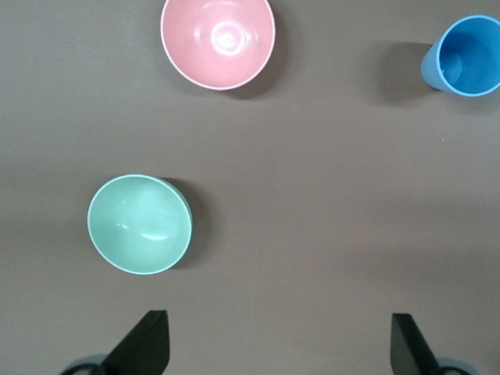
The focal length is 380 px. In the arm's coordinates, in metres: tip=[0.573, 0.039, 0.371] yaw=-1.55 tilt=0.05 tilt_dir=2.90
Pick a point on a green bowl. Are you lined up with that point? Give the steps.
Green bowl: pixel (139, 215)
Going straight down, the gripper lands at: (301, 184)
Offset right in the picture ≈ -0.229 m
Offset up in the picture ≈ -0.044 m
Picture right, in the arm's axes = (cos(yaw), sin(yaw)) = (cos(-1.55), sin(-1.55)) = (0.021, -1.000)
Picture up, in the arm's axes = (-sin(yaw), cos(yaw)) = (1.000, 0.021)
Move = offset right × picture right + offset up × picture up = -0.229 × (0.021, -1.000) + (-0.044) × (1.000, 0.021) = (-0.049, 0.228) m
Target = tip + move = (0.573, 0.039) + (-0.049, 0.228) = (0.524, 0.267) m
Length of the move = √((-0.049)² + 0.228²) = 0.233 m
Lined up (within 0.02 m)? 0.233 ≥ 0.02, so no
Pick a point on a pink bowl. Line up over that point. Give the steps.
Pink bowl: pixel (218, 25)
Going straight down, the gripper lands at: (301, 184)
Offset right in the picture ≈ -0.103 m
Offset up in the picture ≈ 0.207 m
Picture right, in the arm's axes = (cos(yaw), sin(yaw)) = (cos(-1.55), sin(-1.55)) = (0.021, -1.000)
Picture up, in the arm's axes = (-sin(yaw), cos(yaw)) = (1.000, 0.021)
Move = offset right × picture right + offset up × picture up = -0.103 × (0.021, -1.000) + 0.207 × (1.000, 0.021) = (0.205, 0.107) m
Target = tip + move = (0.573, 0.039) + (0.205, 0.107) = (0.778, 0.146) m
Length of the move = √(0.205² + 0.107²) = 0.231 m
Lined up to begin with (within 0.02 m)? 0.231 ≥ 0.02, so no
